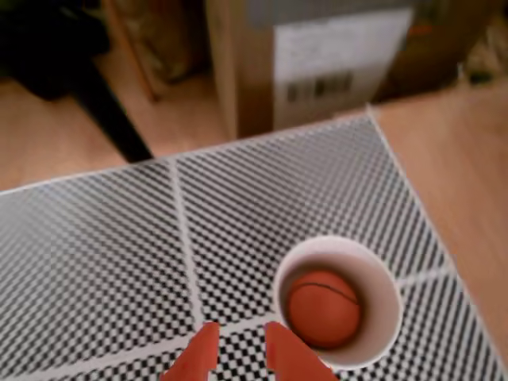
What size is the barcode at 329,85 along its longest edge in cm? approximately 12.0 cm
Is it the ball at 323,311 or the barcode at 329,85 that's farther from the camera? the barcode
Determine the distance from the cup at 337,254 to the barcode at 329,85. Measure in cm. approximately 36.8 cm
